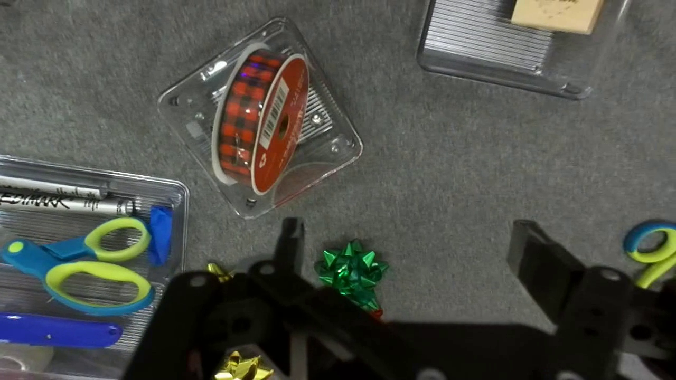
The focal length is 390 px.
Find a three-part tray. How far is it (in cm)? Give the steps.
Position in the image: (477, 39)
Opposite edges: (418, 49), (608, 49)
Apparent size = 608 - 418 = 190 px
Real size ≈ 15.3 cm
Depth = focal length · real size / apparent size = 390 · 15.3 / 190 = 31.4 cm
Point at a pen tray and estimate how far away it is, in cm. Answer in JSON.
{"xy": [180, 226], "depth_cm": 34.8}
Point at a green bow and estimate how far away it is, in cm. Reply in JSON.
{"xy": [351, 266], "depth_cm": 35.1}
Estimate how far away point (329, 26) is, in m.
0.300
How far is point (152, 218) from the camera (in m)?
0.329
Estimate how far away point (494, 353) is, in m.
0.085
